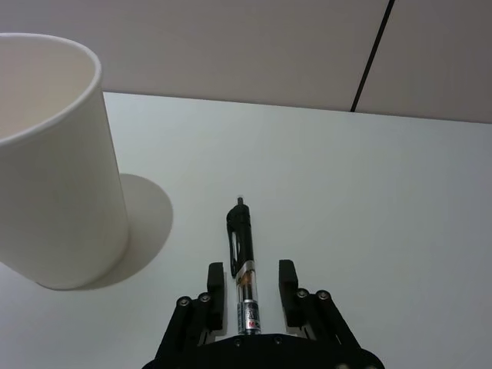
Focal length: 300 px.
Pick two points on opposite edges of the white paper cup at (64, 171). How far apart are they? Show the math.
Real size: about 14.2 cm
Opposite edges: (64, 38), (64, 288)
Size in pixels = 288 - 38 = 250 px
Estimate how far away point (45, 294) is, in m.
0.19
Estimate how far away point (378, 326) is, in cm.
18.6
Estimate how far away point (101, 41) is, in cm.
29.3
